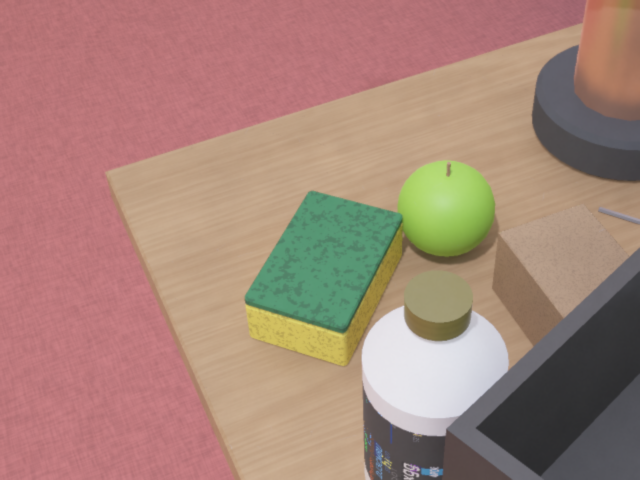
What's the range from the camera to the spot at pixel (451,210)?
~62.3 centimetres

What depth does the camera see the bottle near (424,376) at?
~45.8 centimetres

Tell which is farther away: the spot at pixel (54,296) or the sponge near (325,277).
The spot at pixel (54,296)

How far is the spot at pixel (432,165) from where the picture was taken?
~64.4 centimetres

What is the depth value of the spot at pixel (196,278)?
~65.9 centimetres

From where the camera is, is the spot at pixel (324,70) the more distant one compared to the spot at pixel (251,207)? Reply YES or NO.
YES

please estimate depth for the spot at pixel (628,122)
~69.2 centimetres

